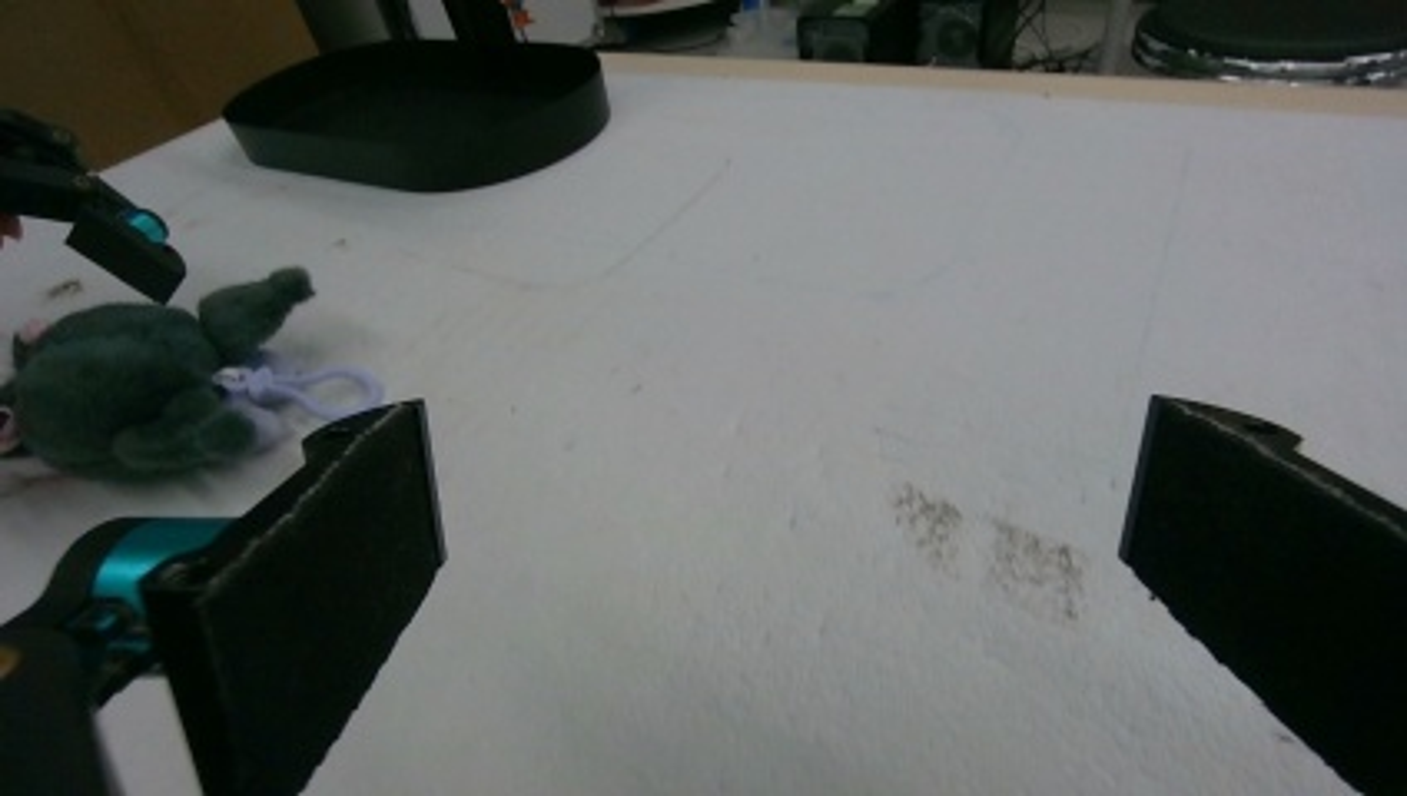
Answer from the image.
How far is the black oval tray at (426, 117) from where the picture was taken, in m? 0.503m, roughly.
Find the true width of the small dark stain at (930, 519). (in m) Somewhere near 0.017m.
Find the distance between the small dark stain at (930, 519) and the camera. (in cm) It's 19.4cm away.
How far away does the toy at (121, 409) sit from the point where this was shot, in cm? Roughly 22.8cm.
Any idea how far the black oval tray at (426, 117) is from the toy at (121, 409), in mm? It comes to 341mm.
